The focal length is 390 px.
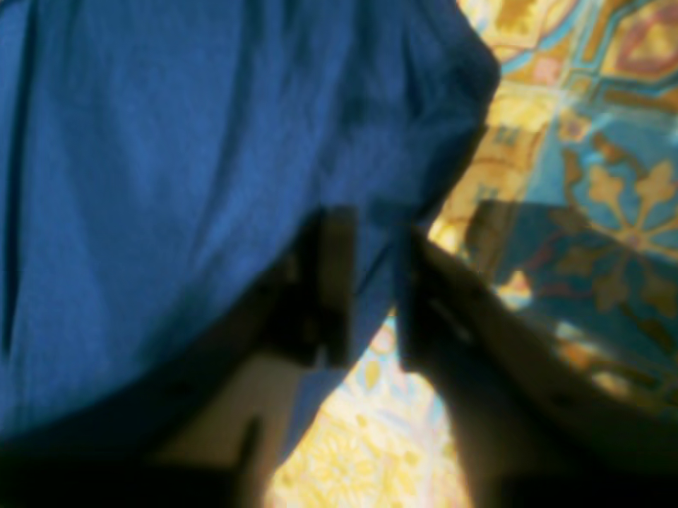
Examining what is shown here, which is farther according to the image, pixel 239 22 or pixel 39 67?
pixel 39 67

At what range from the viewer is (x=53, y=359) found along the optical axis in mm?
366

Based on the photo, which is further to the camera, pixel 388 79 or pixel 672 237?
pixel 388 79

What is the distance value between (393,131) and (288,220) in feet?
0.26

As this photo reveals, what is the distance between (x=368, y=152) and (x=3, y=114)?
367 millimetres

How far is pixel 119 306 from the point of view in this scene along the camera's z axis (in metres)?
0.31

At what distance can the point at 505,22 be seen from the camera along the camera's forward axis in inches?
6.57

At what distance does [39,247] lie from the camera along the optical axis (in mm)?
360

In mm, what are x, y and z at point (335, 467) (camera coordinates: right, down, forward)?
(-1, 129, 233)

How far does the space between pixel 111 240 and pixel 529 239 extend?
0.30 meters

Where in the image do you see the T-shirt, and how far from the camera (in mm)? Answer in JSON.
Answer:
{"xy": [161, 177], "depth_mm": 277}

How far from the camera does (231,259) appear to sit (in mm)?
254

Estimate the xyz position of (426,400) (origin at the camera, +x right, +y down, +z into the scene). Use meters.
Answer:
(0.047, 0.077, 0.201)

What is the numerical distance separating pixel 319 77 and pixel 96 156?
20.1cm

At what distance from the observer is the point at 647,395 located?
153 millimetres

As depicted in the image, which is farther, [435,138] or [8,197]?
[8,197]

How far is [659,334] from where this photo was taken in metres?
0.15

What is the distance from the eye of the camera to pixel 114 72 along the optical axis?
0.29 meters
